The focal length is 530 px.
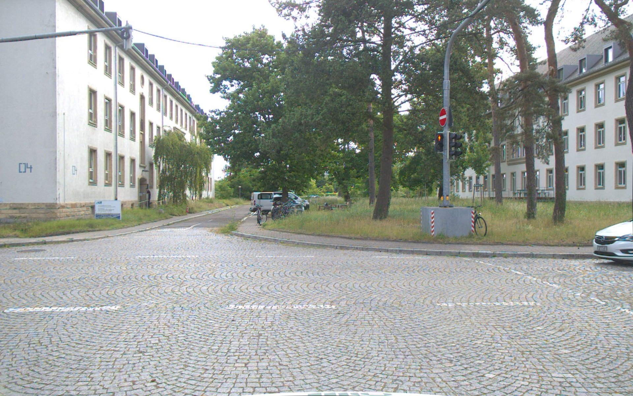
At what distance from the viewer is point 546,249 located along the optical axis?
49.1ft

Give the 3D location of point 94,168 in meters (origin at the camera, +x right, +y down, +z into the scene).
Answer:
(-14.21, -1.55, 33.35)

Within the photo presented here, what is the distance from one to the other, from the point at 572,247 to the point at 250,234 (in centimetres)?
1140

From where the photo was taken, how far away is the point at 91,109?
110ft

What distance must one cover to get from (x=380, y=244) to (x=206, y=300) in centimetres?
973

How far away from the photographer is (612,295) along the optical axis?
8.30 m

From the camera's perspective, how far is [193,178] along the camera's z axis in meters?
47.2

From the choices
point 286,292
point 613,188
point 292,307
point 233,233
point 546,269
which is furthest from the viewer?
point 613,188

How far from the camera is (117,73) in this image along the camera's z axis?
37.8 m

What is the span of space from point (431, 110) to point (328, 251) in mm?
13404

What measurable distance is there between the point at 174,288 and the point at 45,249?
945 cm

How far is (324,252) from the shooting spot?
49.1 ft

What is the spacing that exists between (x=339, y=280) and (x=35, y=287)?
5.17 metres

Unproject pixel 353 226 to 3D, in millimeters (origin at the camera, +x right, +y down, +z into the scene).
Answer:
(1230, 1167, 20313)

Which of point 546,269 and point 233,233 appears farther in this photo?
point 233,233

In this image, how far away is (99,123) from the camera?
111 feet

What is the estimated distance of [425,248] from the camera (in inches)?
613

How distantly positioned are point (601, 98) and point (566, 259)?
40348mm

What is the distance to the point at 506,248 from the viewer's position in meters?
15.3

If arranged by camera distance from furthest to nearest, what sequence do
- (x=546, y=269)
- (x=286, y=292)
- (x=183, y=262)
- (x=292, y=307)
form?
(x=183, y=262)
(x=546, y=269)
(x=286, y=292)
(x=292, y=307)

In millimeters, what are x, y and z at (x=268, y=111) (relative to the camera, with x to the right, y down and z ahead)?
(-3873, -5775, 38600)

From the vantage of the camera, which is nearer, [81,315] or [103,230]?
[81,315]

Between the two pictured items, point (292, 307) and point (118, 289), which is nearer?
point (292, 307)
